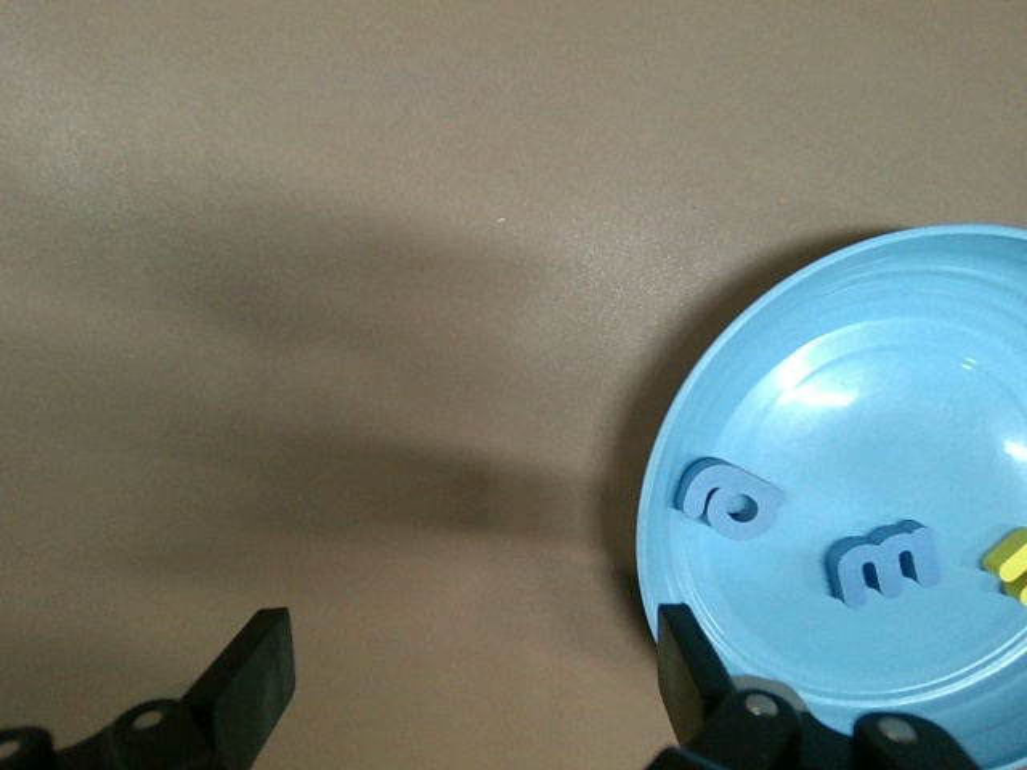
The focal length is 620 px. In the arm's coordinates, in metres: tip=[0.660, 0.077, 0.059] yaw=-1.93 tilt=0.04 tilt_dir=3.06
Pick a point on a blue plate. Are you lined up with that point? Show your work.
Blue plate: at (963, 337)
Spot straight below the gripper: (483, 527)
Offset right in the picture ≈ 0.166 m
Offset up in the picture ≈ 0.067 m
Picture right, in the arm's axes = (cos(yaw), sin(yaw)) = (cos(-1.93), sin(-1.93)) = (-0.352, -0.936)
Picture up, in the arm's axes = (-sin(yaw), cos(yaw)) = (0.936, -0.352)
Move = offset right × picture right + offset up × picture up = 0.166 × (-0.352, -0.936) + 0.067 × (0.936, -0.352) = (0.004, -0.179) m
Target = tip + move = (0.660, 0.077) + (0.004, -0.179) = (0.664, -0.102) m
Distance to move = √(0.004² + (-0.179)²) = 0.179 m
Lined up (within 0.02 m)? 0.179 ≥ 0.02, so no
